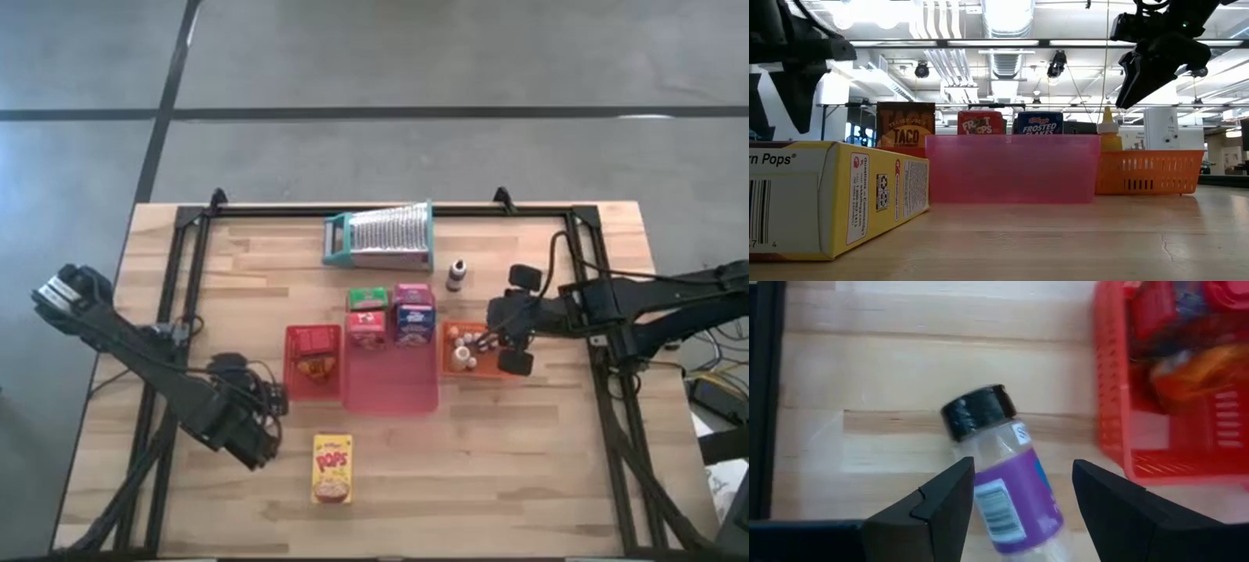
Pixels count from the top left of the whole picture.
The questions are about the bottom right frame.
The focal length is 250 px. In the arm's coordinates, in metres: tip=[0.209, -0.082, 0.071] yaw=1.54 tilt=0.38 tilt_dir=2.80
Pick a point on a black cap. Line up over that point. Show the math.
Black cap: at (975, 414)
Where the gripper would land: (1013, 459)
Gap right in the image ≈ -0.020 m
Gap up in the image ≈ 0.024 m
Image right, in the arm's axes = (cos(yaw), sin(yaw)) = (cos(1.54), sin(1.54)) = (0.031, 1.000)
Image up, in the arm's axes = (-sin(yaw), cos(yaw)) = (-1.000, 0.031)
Move = gap right × image right + gap up × image up = -0.020 × (0.031, 1.000) + 0.024 × (-1.000, 0.031) = (-0.025, -0.019) m
New position = tip + move = (0.209, -0.082) + (-0.025, -0.019) = (0.184, -0.101) m
Length of the move = √((-0.025)² + (-0.019)²) = 0.031 m
Lined up before moving (within 0.02 m)? 0.031 ≥ 0.02, so no
